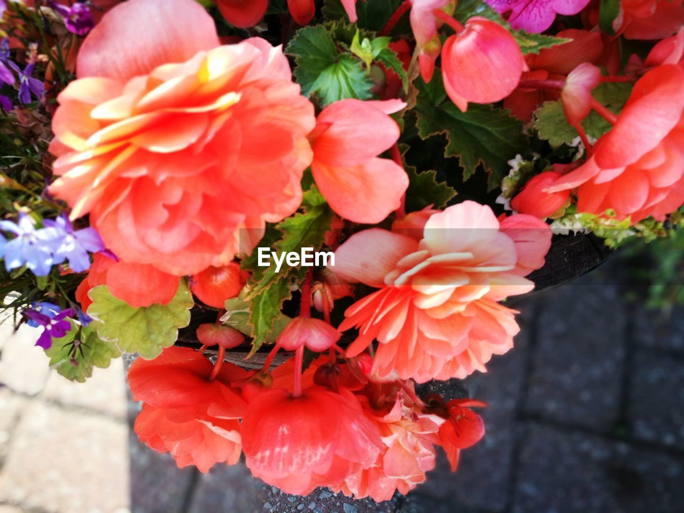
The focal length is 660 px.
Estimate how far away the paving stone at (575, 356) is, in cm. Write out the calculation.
Edges: (591, 286), (571, 423)
Actual size ≈ 31.2 cm
Apparent size = sqrt((591 - 571)^2 + (423 - 286)^2) = 138 px
Depth = focal length * actual size / apparent size = 660 * 31.2 / 138 = 149.2 cm
